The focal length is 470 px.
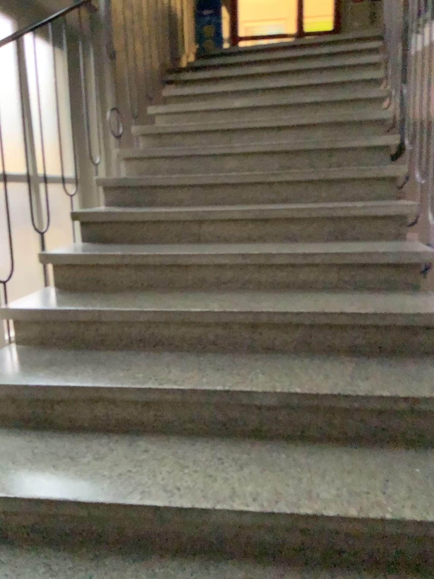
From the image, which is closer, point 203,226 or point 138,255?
point 138,255

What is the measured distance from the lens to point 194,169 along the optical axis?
8.75ft

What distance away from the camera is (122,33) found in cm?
344

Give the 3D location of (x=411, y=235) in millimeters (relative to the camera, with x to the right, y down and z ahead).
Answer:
(865, -212, 2086)

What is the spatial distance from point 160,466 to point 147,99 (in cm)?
302

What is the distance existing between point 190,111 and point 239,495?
2.87m

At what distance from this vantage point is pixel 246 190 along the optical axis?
97.0 inches

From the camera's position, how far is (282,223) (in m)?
2.23

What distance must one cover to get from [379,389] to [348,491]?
12.8 inches

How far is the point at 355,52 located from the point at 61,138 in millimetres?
2356

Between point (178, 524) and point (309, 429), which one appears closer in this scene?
point (178, 524)

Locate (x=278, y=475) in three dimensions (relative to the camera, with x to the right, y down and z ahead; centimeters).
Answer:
(16, 50, 122)

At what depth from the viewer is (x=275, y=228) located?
2.21 meters

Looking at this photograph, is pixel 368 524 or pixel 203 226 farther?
pixel 203 226

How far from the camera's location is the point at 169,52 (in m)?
3.99

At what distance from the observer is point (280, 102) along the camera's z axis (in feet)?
11.0

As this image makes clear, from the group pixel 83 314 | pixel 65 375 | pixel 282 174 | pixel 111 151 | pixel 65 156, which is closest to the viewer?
pixel 65 375

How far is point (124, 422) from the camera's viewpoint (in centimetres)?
149

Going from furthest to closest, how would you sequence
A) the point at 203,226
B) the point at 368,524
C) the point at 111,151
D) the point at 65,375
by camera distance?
the point at 111,151 > the point at 203,226 > the point at 65,375 > the point at 368,524

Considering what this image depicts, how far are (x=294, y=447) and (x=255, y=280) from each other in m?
0.76

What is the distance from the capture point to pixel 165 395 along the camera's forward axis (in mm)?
1435

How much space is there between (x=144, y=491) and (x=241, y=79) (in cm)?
343

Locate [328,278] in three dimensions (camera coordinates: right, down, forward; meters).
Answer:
(0.45, -0.02, 1.89)
